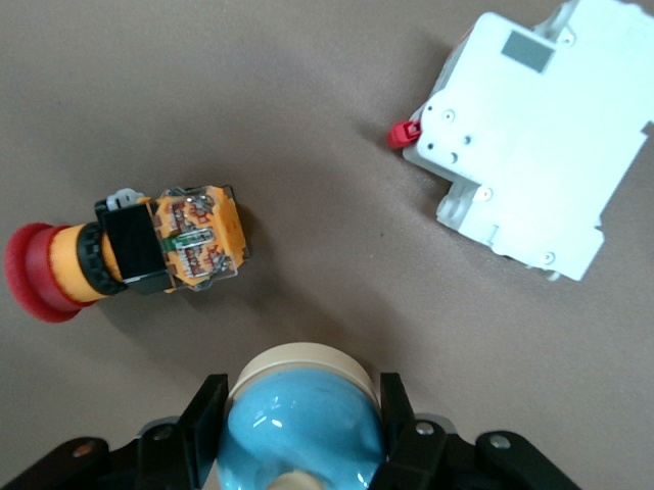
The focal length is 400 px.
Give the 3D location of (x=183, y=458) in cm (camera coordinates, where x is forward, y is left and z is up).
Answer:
(9.7, 3.6, -5.3)

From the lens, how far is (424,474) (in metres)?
0.087

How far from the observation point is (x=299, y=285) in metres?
0.164

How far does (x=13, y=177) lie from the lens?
16.2 centimetres

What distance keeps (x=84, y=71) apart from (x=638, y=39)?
0.187 metres

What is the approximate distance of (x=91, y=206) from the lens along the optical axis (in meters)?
0.162

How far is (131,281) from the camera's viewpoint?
13.7 centimetres

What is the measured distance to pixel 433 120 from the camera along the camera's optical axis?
0.385 ft

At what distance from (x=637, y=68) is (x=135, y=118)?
170mm

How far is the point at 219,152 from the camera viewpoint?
0.156 meters

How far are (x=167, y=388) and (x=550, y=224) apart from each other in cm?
16.7

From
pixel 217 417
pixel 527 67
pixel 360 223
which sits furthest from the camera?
pixel 360 223

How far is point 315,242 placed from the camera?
0.160 metres

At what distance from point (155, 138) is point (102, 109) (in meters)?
0.024

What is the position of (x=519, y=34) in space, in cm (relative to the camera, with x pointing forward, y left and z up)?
(11.2, -5.4, 6.1)

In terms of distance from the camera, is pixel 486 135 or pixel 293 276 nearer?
pixel 486 135

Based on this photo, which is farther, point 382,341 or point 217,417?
point 382,341
